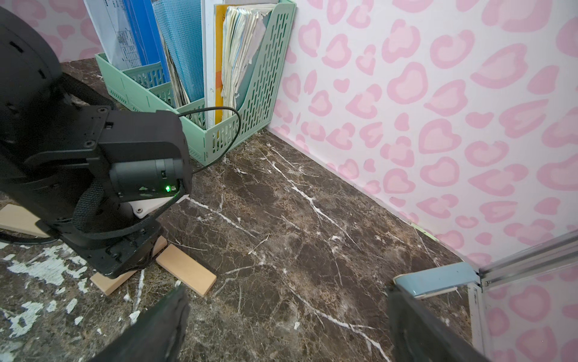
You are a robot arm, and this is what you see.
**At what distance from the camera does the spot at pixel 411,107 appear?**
~16.5 inches

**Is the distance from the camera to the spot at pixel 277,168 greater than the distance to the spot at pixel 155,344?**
yes

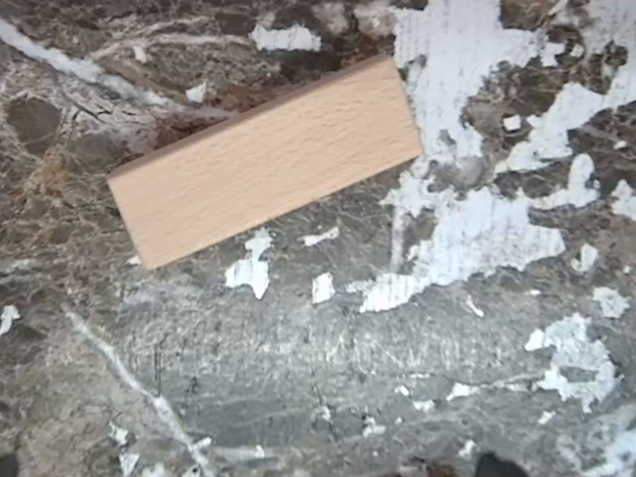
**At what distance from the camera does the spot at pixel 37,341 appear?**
~8.3 inches

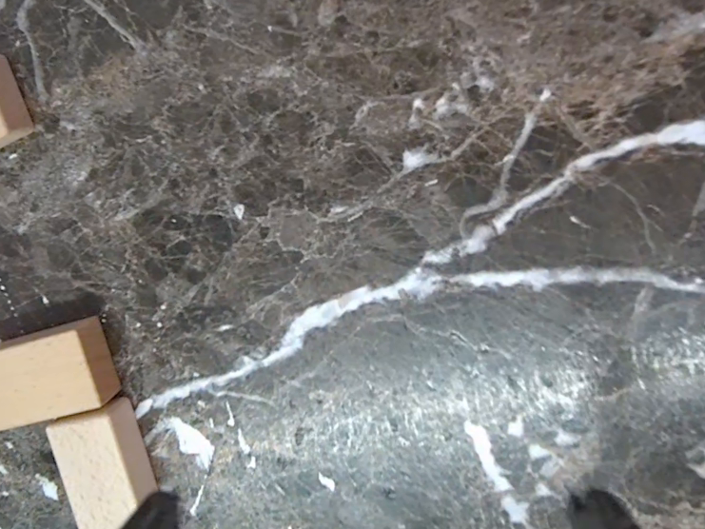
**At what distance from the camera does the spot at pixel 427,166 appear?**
~8.3 inches

